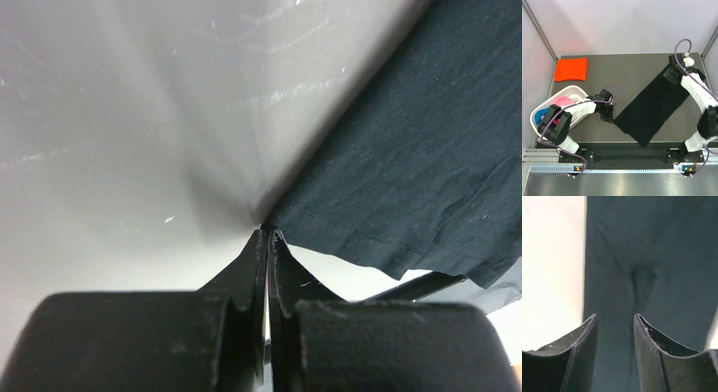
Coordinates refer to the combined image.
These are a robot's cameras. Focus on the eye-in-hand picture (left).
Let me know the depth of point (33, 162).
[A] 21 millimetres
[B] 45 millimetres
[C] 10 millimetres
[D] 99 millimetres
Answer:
[D]
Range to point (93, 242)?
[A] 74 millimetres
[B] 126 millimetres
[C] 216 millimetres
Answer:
[B]
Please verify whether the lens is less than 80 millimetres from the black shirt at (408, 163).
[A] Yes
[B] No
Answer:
[B]
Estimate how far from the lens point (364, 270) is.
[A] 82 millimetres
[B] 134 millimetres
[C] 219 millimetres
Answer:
[C]
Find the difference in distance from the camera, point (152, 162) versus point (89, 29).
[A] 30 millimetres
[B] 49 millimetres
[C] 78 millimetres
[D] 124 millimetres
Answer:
[A]
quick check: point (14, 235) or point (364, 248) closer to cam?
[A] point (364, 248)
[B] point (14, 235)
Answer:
[B]
